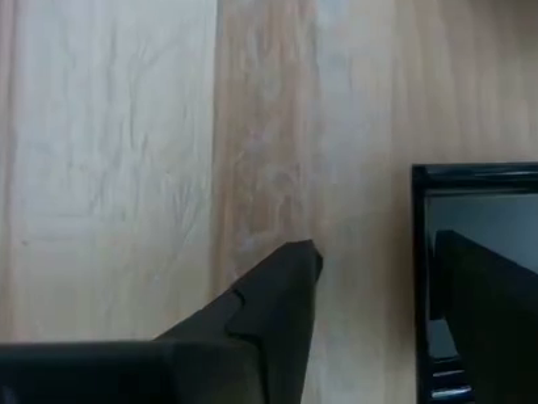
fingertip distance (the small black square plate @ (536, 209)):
0.04 meters.
